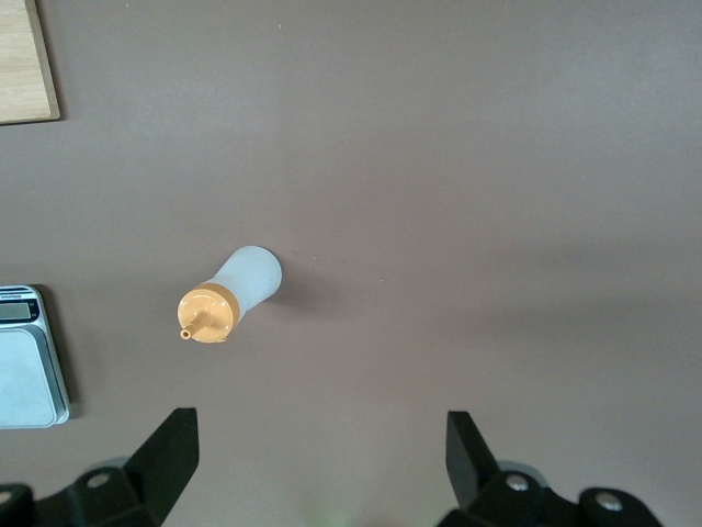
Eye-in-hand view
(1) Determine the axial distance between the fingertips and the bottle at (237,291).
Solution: About 253 mm, forward only.
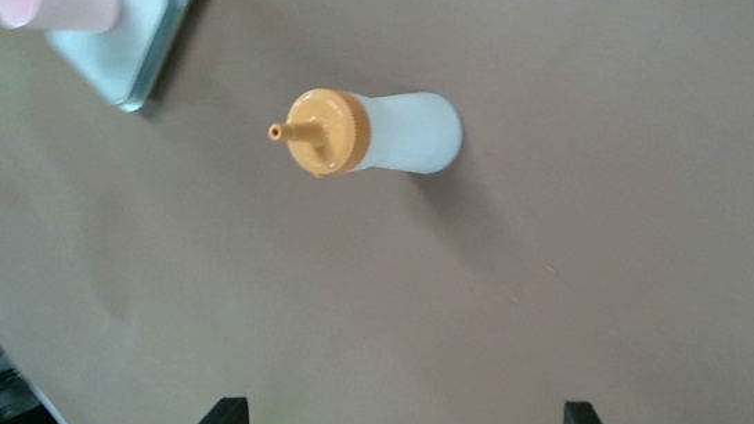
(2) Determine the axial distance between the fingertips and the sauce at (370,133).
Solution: About 190 mm, forward only.
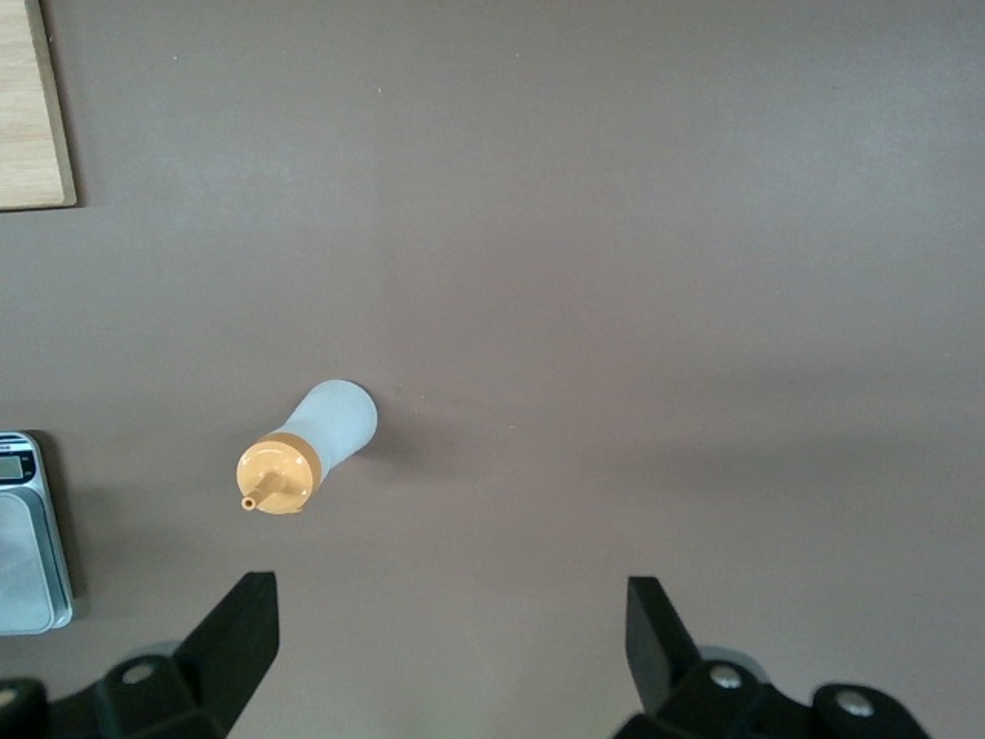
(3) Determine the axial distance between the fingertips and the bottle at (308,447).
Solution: About 249 mm, forward only.
